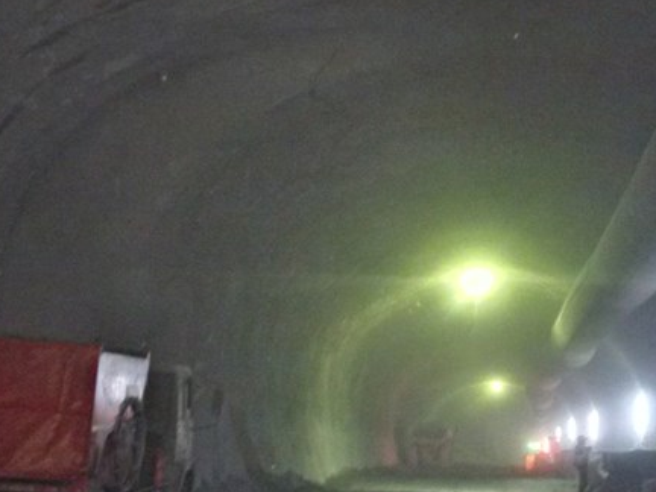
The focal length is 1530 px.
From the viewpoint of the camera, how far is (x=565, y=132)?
22.0 meters

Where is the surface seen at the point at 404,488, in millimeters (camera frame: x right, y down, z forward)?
(2109, 6673, 42076)

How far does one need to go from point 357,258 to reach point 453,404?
128 feet

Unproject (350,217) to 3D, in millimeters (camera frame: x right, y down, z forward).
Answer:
(401, -506, 27722)

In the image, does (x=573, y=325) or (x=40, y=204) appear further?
(x=573, y=325)

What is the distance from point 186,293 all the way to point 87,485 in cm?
1000

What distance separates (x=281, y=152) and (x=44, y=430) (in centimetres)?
774

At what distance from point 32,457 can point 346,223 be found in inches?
534

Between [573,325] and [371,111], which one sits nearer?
[371,111]

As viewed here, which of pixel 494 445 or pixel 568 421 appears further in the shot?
pixel 494 445

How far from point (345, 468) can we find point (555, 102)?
93.8ft

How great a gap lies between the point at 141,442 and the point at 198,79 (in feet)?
14.1

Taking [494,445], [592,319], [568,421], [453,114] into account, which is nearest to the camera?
[453,114]

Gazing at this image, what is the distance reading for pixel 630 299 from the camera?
29537 mm

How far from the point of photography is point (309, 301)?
33870 mm

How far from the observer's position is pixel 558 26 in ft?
55.5

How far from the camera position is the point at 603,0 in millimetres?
15931

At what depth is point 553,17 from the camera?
1661 centimetres

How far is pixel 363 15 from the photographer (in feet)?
54.6

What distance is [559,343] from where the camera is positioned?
140 ft

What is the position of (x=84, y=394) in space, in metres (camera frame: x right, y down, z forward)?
(-2.41, 1.47, 15.44)

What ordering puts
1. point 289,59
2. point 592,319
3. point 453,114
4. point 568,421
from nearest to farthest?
point 289,59 → point 453,114 → point 592,319 → point 568,421

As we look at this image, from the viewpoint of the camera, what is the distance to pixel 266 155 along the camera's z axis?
21972mm
